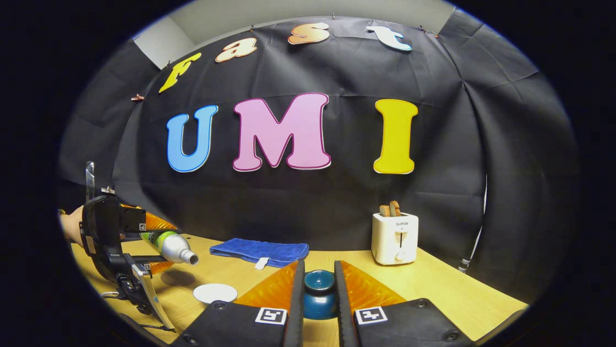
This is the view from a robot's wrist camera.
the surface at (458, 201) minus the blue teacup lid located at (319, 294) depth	0.333m
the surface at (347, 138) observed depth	0.593m
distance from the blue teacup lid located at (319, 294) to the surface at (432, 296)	0.312m
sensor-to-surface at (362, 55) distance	0.571m
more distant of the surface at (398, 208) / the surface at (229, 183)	The surface at (229, 183)
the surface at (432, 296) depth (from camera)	0.193m
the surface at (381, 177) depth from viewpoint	0.578m
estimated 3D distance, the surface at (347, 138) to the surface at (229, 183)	0.485m
